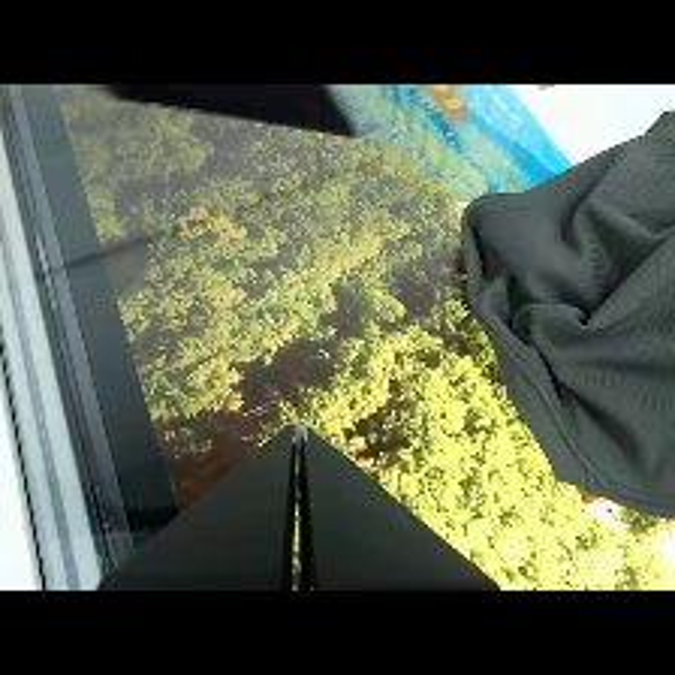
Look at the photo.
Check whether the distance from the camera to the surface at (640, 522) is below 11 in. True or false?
false
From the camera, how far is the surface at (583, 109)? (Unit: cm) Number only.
67.3
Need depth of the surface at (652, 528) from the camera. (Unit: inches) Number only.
17.9
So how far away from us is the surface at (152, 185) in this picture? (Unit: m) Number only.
0.644
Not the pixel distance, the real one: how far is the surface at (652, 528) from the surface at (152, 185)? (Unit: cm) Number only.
49.7
